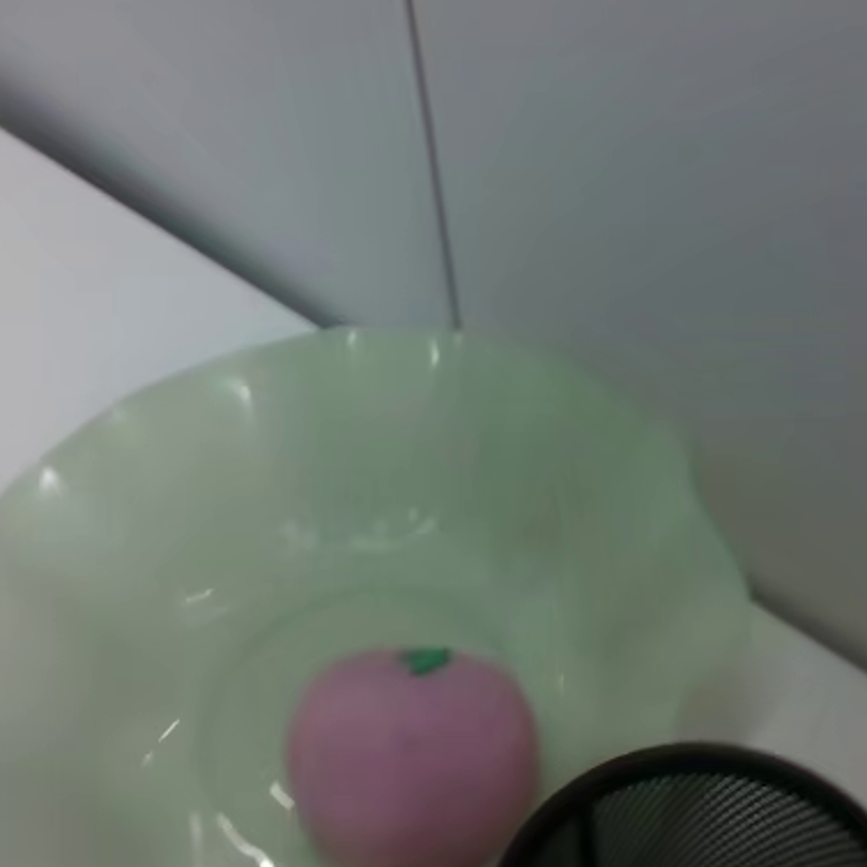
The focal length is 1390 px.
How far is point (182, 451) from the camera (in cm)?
42.4
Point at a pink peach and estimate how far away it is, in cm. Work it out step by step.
Pixel: (410, 764)
Opposite edges: (288, 770), (539, 770)
Size in pixels = 539 - 288 = 251 px
Physical size ~ 6.4 cm
Distance = focal length * physical size / size in pixels = 1390 * 6.4 / 251 = 35.4 cm
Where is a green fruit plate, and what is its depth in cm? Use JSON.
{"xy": [97, 564], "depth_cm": 40.9}
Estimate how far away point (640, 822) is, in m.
0.282
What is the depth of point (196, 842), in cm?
37.9
